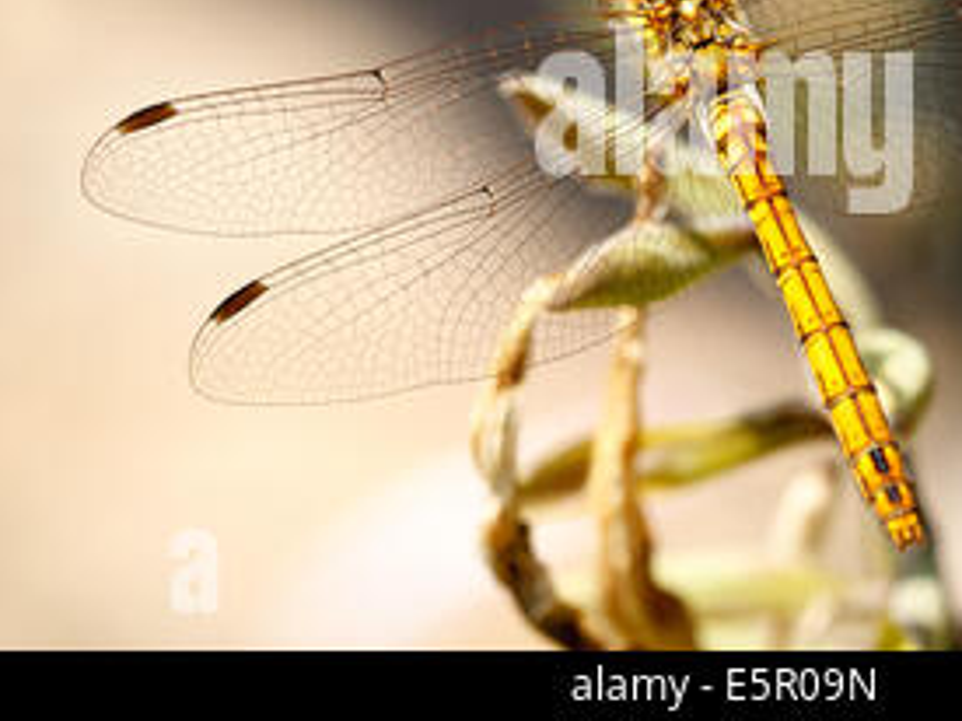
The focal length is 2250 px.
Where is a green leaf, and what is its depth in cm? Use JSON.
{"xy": [683, 453], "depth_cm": 11.1}
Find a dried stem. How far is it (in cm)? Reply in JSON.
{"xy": [505, 484], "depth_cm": 10.4}
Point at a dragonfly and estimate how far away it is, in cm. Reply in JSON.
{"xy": [715, 64], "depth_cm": 12.2}
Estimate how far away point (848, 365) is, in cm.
11.2
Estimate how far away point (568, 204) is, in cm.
11.3
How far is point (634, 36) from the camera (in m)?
0.12
